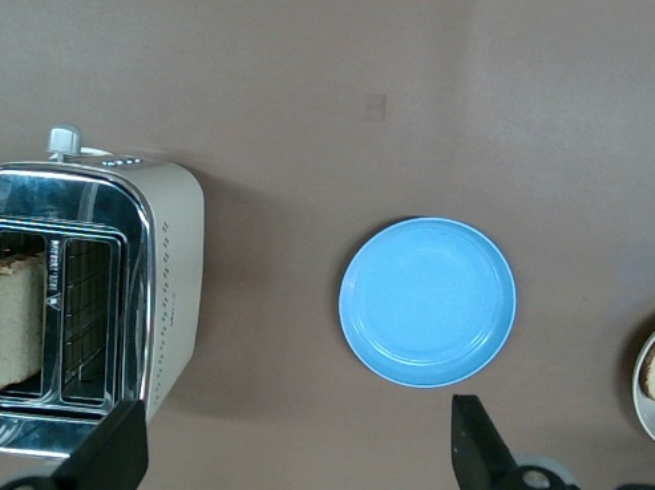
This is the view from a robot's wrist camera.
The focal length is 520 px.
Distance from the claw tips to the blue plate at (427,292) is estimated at 44.5 cm.
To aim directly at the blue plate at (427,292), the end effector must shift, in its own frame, down.
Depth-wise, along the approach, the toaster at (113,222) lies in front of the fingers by 23.9 cm.
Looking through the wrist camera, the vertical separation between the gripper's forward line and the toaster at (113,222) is 3.3 cm up.
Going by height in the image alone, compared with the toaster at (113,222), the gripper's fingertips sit lower.
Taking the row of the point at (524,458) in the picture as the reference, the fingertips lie above it.
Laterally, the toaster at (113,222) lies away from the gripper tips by 16.3 cm left.
